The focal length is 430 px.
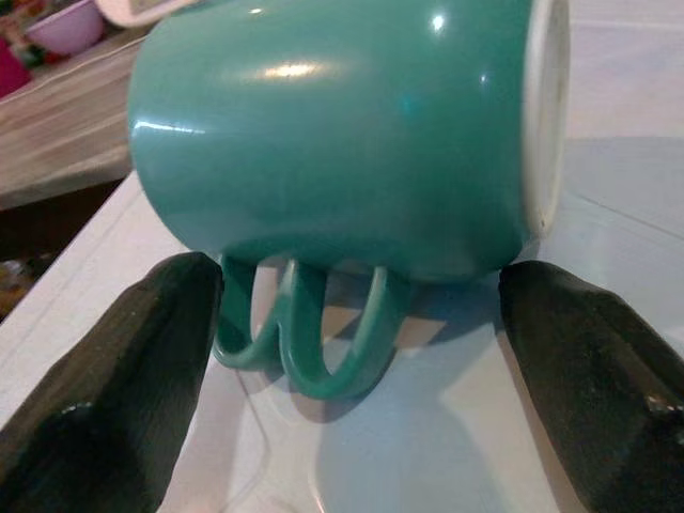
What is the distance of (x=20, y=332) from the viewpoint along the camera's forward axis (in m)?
0.19

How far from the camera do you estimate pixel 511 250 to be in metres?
0.09

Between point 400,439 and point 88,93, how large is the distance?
1.955ft

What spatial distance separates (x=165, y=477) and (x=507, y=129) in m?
0.08

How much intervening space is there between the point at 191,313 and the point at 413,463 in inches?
2.18

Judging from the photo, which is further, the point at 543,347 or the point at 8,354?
the point at 8,354

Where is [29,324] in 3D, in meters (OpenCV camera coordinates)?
(-0.139, 0.033, 0.190)

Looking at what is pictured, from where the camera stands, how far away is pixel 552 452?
0.270 feet

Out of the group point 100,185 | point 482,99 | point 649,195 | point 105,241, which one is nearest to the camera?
point 482,99

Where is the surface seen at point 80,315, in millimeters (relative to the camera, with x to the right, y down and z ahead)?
(-110, 27, 180)

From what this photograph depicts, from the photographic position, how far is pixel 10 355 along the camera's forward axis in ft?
0.58

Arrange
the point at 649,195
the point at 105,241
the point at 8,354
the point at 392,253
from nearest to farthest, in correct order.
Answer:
the point at 392,253 < the point at 649,195 < the point at 8,354 < the point at 105,241

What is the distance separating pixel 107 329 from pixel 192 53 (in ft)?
0.20

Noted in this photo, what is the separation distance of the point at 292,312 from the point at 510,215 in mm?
50

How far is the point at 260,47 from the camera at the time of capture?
8.5cm

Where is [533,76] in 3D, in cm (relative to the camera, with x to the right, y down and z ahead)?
(3.1, -2.8, 6.9)

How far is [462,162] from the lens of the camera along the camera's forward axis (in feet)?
0.24

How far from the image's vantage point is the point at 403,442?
0.309 feet

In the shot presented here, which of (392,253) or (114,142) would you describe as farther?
(114,142)

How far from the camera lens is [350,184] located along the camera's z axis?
0.08m

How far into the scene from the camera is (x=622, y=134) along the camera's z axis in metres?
0.14

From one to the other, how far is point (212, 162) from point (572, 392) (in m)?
0.08
